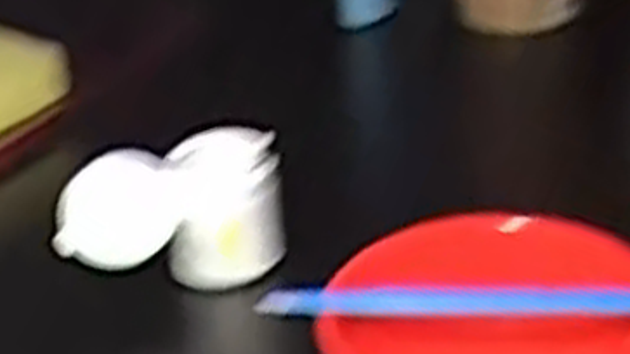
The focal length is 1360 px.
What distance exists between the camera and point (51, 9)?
2.904 ft

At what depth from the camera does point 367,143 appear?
0.900 meters

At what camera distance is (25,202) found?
719mm

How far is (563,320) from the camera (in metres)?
0.438

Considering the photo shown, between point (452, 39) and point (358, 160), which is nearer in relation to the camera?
point (452, 39)

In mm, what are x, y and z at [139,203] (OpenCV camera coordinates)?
(-70, 11, 544)

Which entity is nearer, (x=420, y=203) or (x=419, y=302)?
(x=419, y=302)

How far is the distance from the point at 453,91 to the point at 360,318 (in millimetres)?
395

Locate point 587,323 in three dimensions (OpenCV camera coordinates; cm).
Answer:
(8.8, 4.7, 43.6)

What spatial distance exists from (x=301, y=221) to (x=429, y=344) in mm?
519

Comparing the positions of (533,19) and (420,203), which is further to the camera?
(420,203)

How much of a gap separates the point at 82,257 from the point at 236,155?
0.076 metres

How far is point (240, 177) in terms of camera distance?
552mm

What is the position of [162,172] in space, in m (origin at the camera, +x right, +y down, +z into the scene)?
(-0.062, -0.002, 0.550)

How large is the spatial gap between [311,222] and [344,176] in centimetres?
5.1

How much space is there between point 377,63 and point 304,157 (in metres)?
0.107

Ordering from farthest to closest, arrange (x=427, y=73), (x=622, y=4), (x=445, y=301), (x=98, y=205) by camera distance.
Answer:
(x=427, y=73) > (x=622, y=4) > (x=98, y=205) > (x=445, y=301)

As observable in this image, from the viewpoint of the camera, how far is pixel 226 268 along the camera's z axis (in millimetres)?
557

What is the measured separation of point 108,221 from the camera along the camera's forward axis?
1.762ft

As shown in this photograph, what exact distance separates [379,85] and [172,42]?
0.144 metres

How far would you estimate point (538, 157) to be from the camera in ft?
2.703

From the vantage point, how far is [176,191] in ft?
1.806

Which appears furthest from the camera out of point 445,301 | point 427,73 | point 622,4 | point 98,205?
point 427,73
